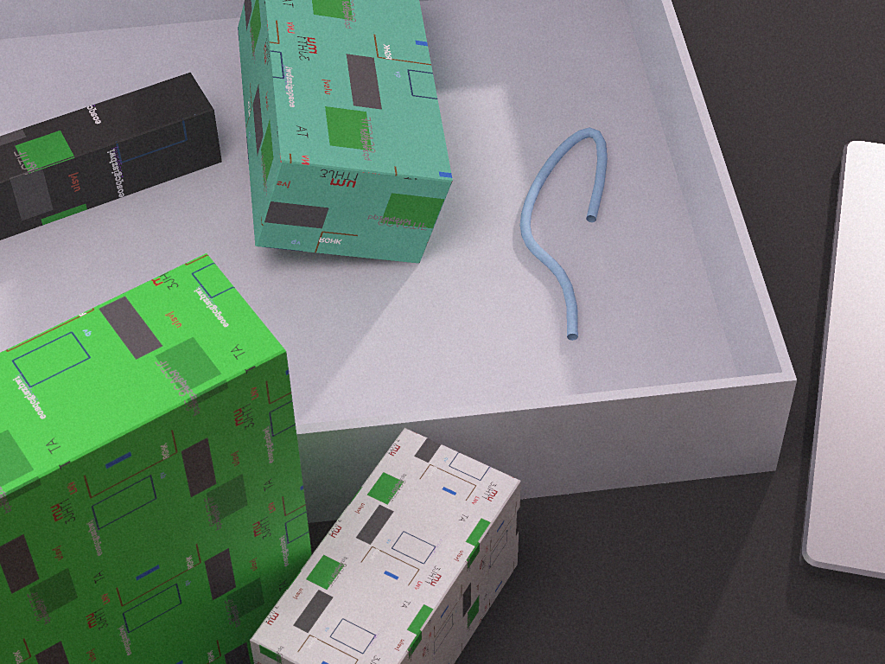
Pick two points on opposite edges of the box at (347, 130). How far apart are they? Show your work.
Physical span ≈ 11.6 cm
Opposite edges: (246, 138), (442, 123)
Span in the image = √((442 − 246)² + (138 − 123)²) = 197 px
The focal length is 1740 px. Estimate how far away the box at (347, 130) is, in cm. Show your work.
Depth = focal length × physical span ÷ span in the image = 1740 × 11.6 ÷ 197 = 102.5 cm
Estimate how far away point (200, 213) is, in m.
1.01
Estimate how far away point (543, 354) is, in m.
0.94
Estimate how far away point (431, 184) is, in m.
0.94
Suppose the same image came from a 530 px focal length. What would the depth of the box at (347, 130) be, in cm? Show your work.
Depth = focal length × physical span ÷ span in the image = 530 × 11.6 ÷ 197 = 31.2 cm
